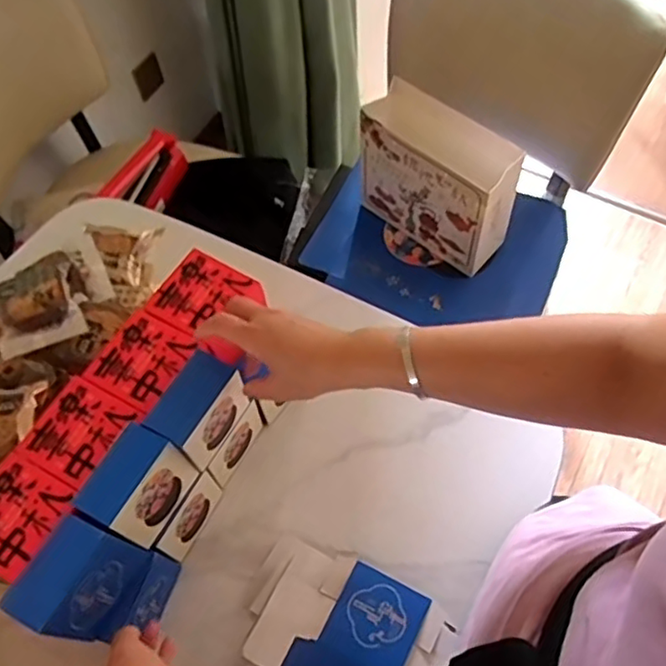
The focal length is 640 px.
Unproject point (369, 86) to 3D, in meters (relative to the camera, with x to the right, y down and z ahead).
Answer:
(0.090, -0.583, 1.552)

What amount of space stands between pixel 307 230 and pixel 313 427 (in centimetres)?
56.8

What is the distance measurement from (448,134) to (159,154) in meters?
0.558

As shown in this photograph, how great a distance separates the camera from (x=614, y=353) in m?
0.407

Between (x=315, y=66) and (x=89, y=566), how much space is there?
4.203 ft

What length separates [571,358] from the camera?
16.84 inches

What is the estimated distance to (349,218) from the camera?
1.209 metres

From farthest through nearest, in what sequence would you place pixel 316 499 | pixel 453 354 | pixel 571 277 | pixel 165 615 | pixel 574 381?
pixel 571 277 > pixel 316 499 > pixel 165 615 > pixel 453 354 > pixel 574 381

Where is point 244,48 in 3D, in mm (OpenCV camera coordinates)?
(-191, -625, 1458)

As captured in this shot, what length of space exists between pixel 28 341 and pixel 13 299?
5.8 centimetres

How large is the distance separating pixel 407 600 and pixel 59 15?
1.150 m

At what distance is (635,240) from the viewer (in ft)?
5.525

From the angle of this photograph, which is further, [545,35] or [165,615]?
[545,35]

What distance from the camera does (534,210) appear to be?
45.36 inches

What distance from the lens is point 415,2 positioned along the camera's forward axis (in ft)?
3.676

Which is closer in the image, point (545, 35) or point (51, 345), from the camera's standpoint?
point (51, 345)

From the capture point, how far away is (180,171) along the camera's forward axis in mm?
1303

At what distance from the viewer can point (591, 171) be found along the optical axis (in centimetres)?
117.9

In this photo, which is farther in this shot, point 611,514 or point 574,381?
point 611,514

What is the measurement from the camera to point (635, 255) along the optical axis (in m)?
1.687

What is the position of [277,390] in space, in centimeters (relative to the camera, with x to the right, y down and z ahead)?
(-4.6, 4.9, 54.2)

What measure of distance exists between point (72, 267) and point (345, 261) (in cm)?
49.2

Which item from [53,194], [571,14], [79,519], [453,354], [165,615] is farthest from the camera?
[53,194]
